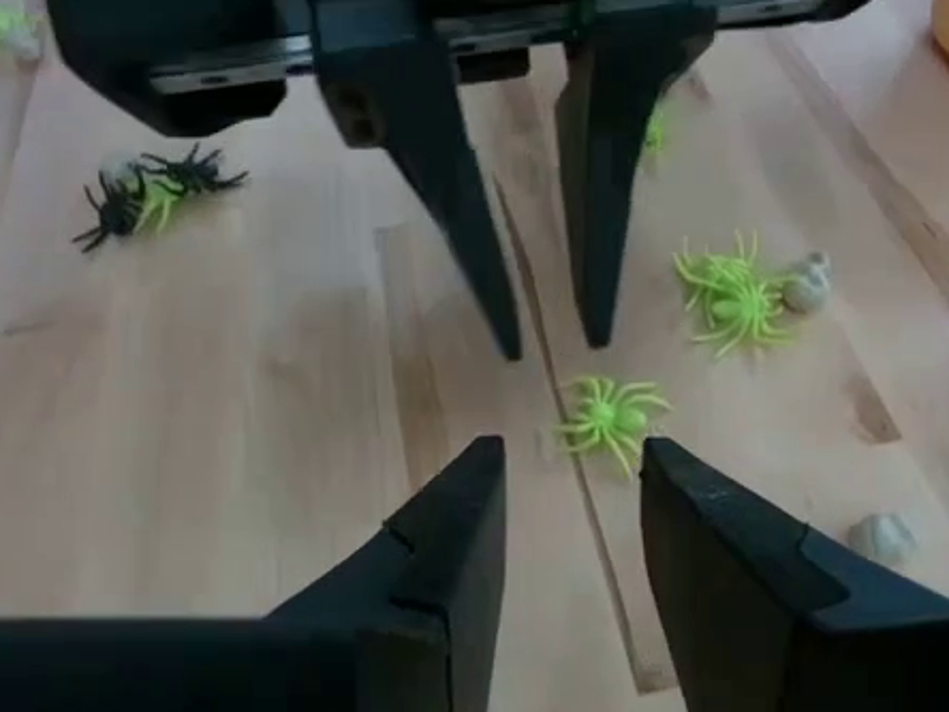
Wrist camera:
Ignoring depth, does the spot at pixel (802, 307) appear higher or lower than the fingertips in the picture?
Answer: higher
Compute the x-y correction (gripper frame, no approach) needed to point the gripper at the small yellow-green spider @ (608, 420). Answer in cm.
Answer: 1.3 cm right; 2.7 cm down
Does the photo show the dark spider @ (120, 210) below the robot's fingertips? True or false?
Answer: false
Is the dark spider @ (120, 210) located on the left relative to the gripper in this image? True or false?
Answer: true
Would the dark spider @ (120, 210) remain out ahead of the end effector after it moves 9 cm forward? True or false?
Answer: true
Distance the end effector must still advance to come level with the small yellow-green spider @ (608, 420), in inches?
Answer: about 2.9 in
